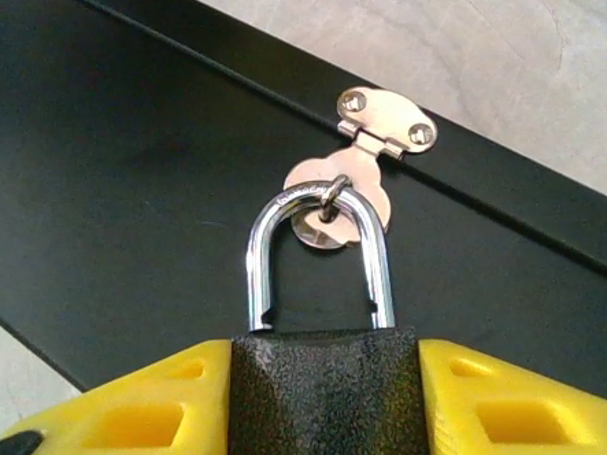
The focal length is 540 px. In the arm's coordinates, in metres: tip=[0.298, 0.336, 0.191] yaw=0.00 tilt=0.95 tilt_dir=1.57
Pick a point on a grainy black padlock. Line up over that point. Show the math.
Grainy black padlock: at (328, 415)
Where the gripper would land: (328, 373)
Error right in the picture ≈ 0.000 m
Error up in the picture ≈ -0.007 m
Picture right, in the arm's axes = (cos(yaw), sin(yaw)) = (cos(0.00), sin(0.00)) = (1.000, 0.000)
Picture up, in the arm's axes = (-sin(yaw), cos(yaw)) = (0.000, 1.000)
Move = error right × picture right + error up × picture up = 0.000 × (1.000, 0.000) + (-0.007) × (0.000, 1.000) = (0.000, -0.007) m
Target = tip + move = (0.298, 0.336) + (0.000, -0.007) = (0.298, 0.329) m
Length of the move = √(0.000² + (-0.007)²) = 0.007 m
Already lined up (within 0.02 m)? 0.007 < 0.02, so yes
